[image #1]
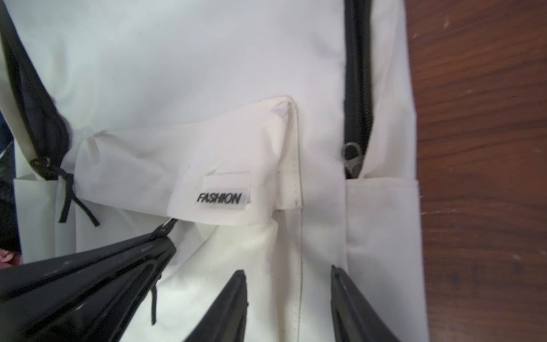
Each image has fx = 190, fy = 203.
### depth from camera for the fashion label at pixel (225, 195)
5.0 in

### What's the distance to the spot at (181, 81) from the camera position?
6.7 in

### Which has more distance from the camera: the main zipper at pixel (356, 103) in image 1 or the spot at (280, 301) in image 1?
The spot at (280, 301) in image 1

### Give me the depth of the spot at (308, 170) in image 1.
4.8 in

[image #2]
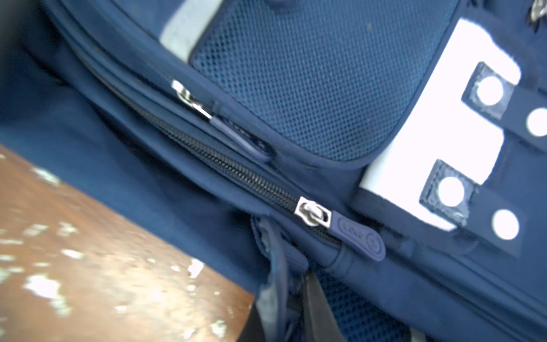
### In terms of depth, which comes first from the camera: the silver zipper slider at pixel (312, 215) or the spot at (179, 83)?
The spot at (179, 83)

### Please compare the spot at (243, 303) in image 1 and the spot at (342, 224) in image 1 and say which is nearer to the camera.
The spot at (243, 303) in image 1

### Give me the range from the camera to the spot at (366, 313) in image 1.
2.8 in

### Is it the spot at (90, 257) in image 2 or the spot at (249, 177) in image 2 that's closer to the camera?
The spot at (249, 177) in image 2

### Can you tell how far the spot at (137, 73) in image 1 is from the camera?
7.7 in

